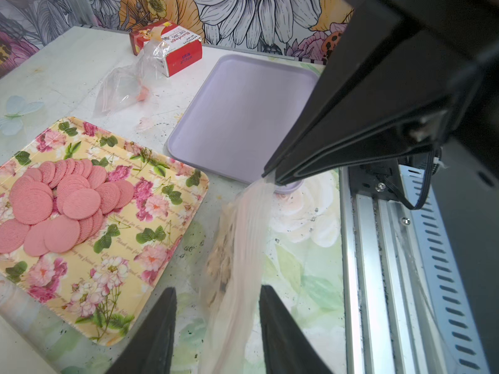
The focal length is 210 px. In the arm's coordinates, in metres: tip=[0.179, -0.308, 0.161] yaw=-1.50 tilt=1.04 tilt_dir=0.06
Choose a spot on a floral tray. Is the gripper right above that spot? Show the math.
Floral tray: pixel (121, 259)
Where the gripper would land: (218, 314)
Gap right in the image ≈ -0.119 m
Gap up in the image ≈ 0.055 m
Image right, in the arm's axes = (cos(yaw), sin(yaw)) = (cos(-1.50), sin(-1.50)) = (0.071, -0.997)
Image up, in the arm's axes = (-sin(yaw), cos(yaw)) = (0.997, 0.071)
Move = gap right × image right + gap up × image up = -0.119 × (0.071, -0.997) + 0.055 × (0.997, 0.071) = (0.046, 0.123) m
New position = tip + move = (0.179, -0.308) + (0.046, 0.123) = (0.225, -0.185) m
Length of the move = √(0.046² + 0.123²) = 0.131 m
Lined up (within 0.02 m)? 0.131 ≥ 0.02, so no
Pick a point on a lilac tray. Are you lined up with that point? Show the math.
Lilac tray: pixel (238, 112)
Where the gripper would land: (218, 314)
Gap right in the image ≈ 0.037 m
Gap up in the image ≈ 0.306 m
Image right, in the arm's axes = (cos(yaw), sin(yaw)) = (cos(-1.50), sin(-1.50)) = (0.071, -0.997)
Image up, in the arm's axes = (-sin(yaw), cos(yaw)) = (0.997, 0.071)
Move = gap right × image right + gap up × image up = 0.037 × (0.071, -0.997) + 0.306 × (0.997, 0.071) = (0.308, -0.015) m
New position = tip + move = (0.179, -0.308) + (0.308, -0.015) = (0.487, -0.323) m
Length of the move = √(0.308² + (-0.015)²) = 0.308 m
Lined up (within 0.02 m)? 0.308 ≥ 0.02, so no
